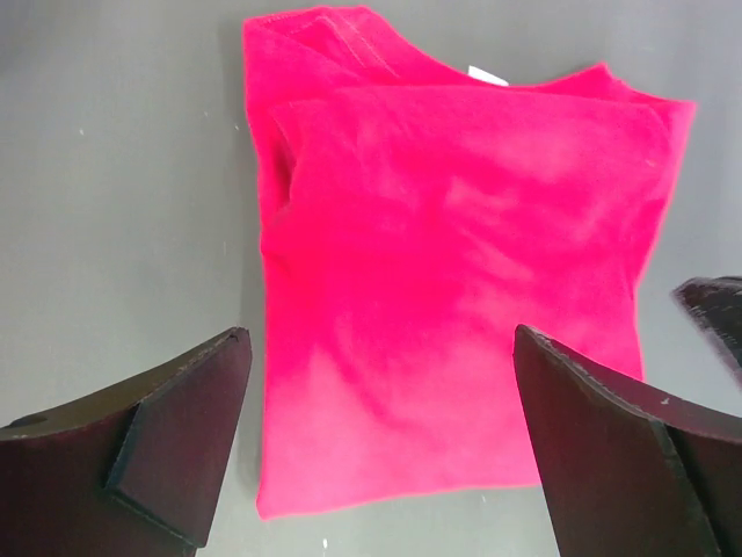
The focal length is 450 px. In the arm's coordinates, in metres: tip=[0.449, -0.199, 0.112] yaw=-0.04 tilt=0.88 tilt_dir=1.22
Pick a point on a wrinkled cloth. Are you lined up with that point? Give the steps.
Wrinkled cloth: pixel (444, 209)
Spot straight below the gripper: (335, 316)
Error right in the image ≈ 0.049 m
Error up in the image ≈ 0.049 m
Image right, in the arm's axes = (cos(yaw), sin(yaw)) = (cos(-0.04), sin(-0.04)) = (0.999, -0.040)
Image up, in the arm's axes = (-sin(yaw), cos(yaw)) = (0.040, 0.999)
Move = error right · image right + error up · image up = 0.049 · (0.999, -0.040) + 0.049 · (0.040, 0.999) = (0.051, 0.047) m
Goal = tip + move = (0.449, -0.199) + (0.051, 0.047) = (0.500, -0.152) m
Distance to move = √(0.051² + 0.047²) = 0.069 m
Lined up (within 0.02 m)? 0.069 ≥ 0.02, so no
